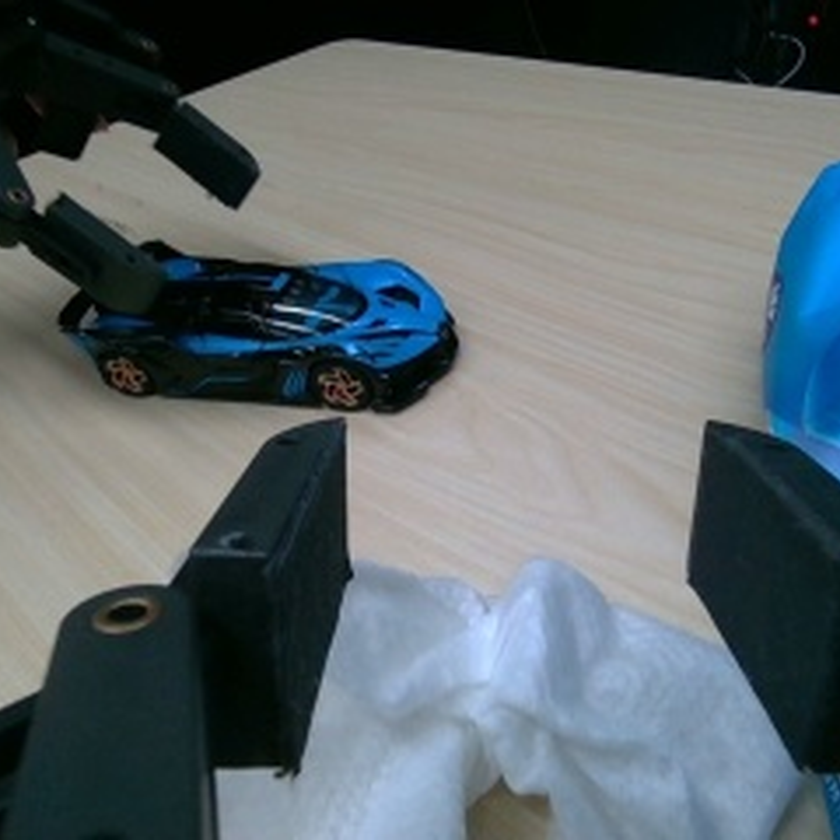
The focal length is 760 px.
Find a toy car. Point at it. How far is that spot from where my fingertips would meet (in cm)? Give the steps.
Where the fingertips would meet: at (507, 464), depth ≈ 11.2 cm
Toy car: at (327, 334), depth ≈ 27.6 cm
Ahead = object depth - fingertip depth = 27.6 - 11.2 = 16.4 cm
Right of the fingertips ≈ -5.2 cm
Down from the fingertips ≈ -3.7 cm
Straight-line distance = sqrt(ahead^2 + right^2 + down^2) = sqrt(16.4^2 + (-5.2)^2 + (-3.7)^2) = 17.6 cm
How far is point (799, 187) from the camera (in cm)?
36.7
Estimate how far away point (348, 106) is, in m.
0.55
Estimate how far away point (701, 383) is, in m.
0.26
